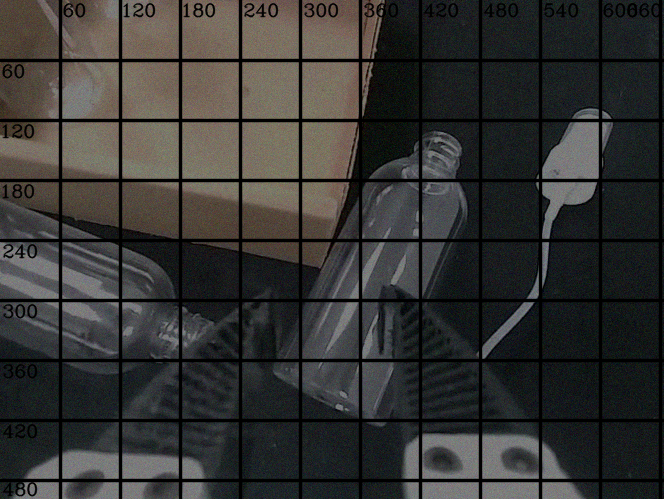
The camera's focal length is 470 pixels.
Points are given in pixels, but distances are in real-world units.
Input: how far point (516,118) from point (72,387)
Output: 0.219 m.
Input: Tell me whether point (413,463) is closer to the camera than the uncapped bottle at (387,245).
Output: Yes.
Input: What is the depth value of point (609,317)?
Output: 0.194 m.
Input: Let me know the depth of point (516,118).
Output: 0.225 m.
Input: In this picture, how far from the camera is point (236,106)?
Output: 0.215 m.
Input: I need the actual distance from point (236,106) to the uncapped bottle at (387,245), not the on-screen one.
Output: 0.103 m.
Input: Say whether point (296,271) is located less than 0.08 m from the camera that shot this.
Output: No.
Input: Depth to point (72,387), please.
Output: 0.172 m.
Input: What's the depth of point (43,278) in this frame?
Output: 0.158 m.
